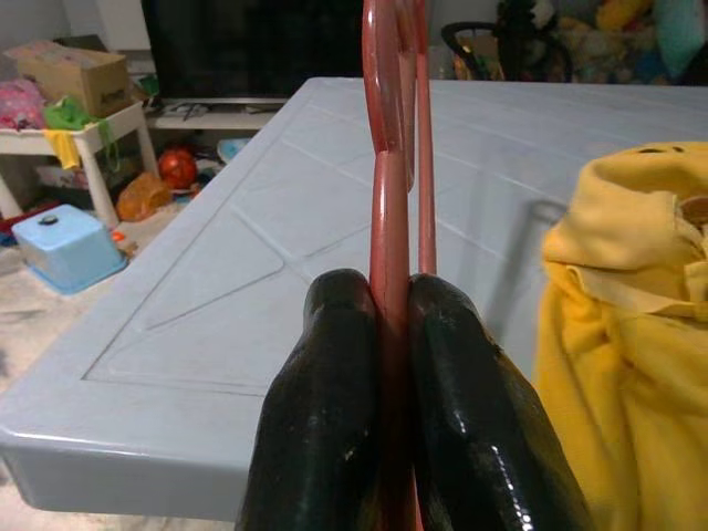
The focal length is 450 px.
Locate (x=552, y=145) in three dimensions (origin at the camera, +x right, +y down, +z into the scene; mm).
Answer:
(206, -128, 483)

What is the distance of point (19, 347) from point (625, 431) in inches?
59.92

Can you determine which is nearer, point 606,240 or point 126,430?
point 126,430

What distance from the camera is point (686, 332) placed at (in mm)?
195

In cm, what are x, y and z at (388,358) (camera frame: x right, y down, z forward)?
(0.5, 1.7, 8.1)

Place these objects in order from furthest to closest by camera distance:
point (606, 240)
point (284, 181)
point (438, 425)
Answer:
point (284, 181) > point (606, 240) > point (438, 425)

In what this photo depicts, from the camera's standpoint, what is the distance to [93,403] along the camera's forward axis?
0.17m

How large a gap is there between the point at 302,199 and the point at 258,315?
14.6 cm

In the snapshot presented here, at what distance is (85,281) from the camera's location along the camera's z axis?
58.37 inches

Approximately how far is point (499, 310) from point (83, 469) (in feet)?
0.64

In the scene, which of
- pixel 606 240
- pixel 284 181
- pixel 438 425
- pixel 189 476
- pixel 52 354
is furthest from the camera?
pixel 284 181

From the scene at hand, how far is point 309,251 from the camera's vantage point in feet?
0.92

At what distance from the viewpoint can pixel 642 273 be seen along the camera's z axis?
21.2 centimetres

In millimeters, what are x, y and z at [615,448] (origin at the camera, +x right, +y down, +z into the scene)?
(93, 67, 163)

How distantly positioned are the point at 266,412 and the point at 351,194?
30.7 cm

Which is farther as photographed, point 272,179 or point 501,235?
point 272,179

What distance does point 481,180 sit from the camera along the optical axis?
395mm

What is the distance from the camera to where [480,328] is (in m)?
0.07

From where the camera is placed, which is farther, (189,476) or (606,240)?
(606,240)

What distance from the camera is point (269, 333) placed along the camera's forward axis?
0.700 feet

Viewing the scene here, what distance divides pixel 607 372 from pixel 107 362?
0.21 meters

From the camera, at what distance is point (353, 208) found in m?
0.34

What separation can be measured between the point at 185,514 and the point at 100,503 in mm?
32
